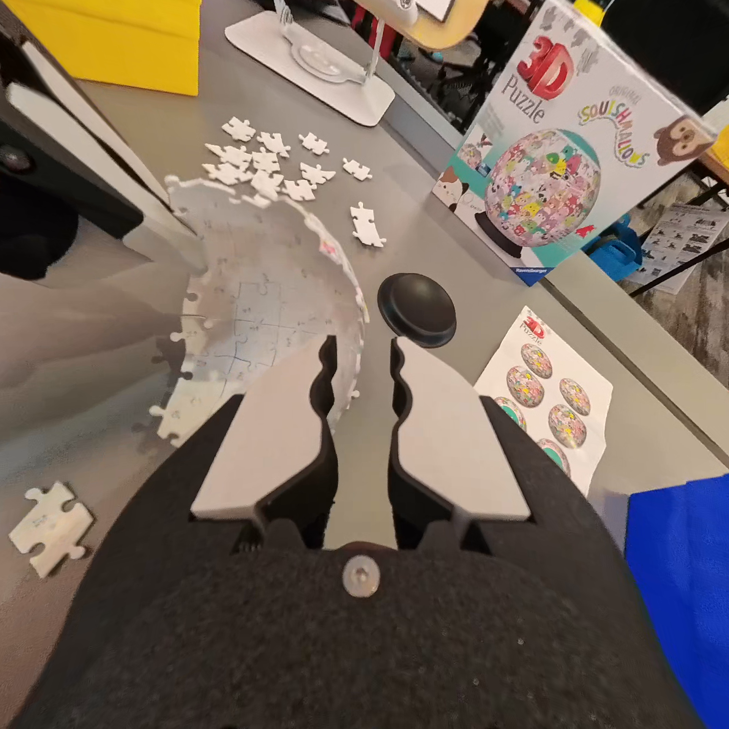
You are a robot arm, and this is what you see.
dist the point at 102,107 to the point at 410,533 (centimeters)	44.9
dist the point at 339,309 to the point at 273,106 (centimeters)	37.7
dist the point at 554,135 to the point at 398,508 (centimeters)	40.7
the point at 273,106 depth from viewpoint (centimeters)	37.6
